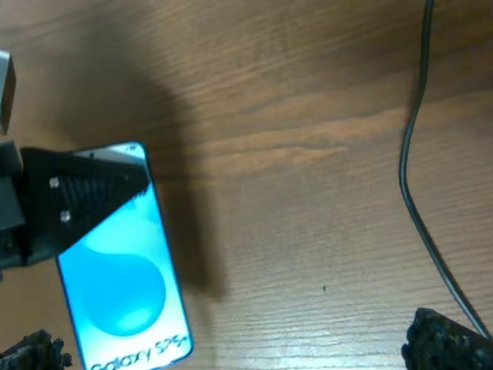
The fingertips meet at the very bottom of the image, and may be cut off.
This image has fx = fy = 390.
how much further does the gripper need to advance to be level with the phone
The phone: 15.3 cm.

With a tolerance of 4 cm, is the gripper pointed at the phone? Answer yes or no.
no

